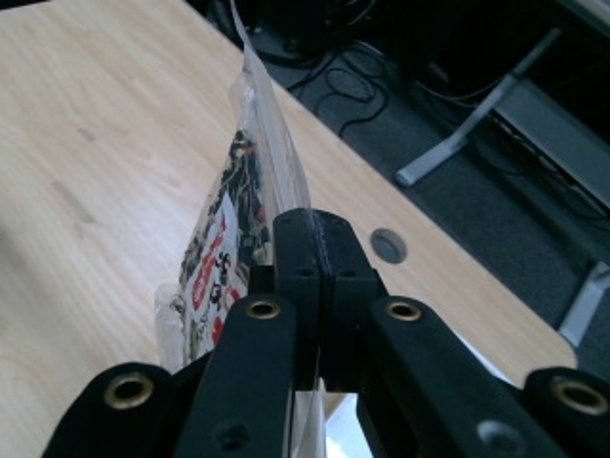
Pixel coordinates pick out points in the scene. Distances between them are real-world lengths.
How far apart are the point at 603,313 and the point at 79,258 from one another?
1682 mm

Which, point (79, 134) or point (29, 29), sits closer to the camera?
point (79, 134)

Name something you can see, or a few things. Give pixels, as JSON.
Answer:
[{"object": "bag", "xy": [237, 205]}]

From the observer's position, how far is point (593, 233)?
1728 millimetres

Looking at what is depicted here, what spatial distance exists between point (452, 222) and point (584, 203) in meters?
0.705

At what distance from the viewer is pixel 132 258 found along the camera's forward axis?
0.382 metres

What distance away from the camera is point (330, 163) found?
54.2cm

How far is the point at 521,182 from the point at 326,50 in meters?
0.965

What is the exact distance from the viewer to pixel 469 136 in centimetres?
179.2

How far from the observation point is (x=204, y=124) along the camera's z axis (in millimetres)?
503

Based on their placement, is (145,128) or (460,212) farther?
(460,212)

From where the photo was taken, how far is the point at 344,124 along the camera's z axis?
1555mm

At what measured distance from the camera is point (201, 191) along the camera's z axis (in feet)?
1.475

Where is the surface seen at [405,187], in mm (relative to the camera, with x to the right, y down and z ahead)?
(348, -144, 1490)

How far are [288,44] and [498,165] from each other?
3.245ft

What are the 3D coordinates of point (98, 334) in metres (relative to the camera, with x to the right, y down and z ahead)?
(-0.175, 0.090, 0.336)

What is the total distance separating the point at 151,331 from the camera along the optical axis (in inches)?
13.93

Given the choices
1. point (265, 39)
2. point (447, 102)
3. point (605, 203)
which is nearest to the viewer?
point (605, 203)
